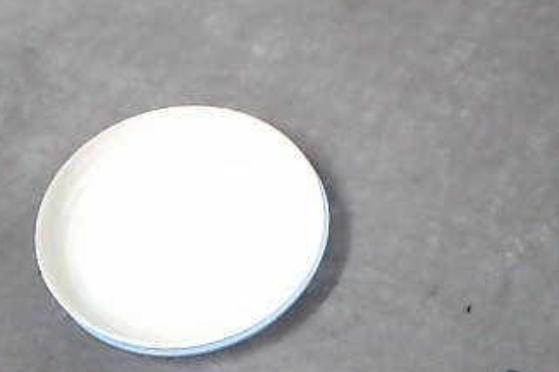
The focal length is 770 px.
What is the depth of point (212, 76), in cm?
66.0
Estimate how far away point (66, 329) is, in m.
0.536
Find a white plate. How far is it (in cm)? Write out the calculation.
Pixel: (183, 224)
Endpoints: (53, 294), (310, 165)
Apparent size = √((310 - 53)² + (294 - 165)²) = 288 px
Physical size ≈ 20.1 cm
Distance from the camera = focal length · physical size / apparent size = 770 · 20.1 / 288 = 53.7 cm
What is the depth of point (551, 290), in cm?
48.1
